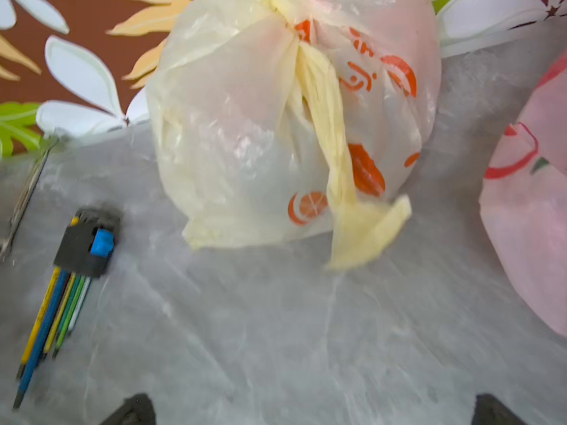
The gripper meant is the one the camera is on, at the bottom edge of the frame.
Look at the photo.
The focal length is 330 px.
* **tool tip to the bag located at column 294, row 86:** 17.1 cm
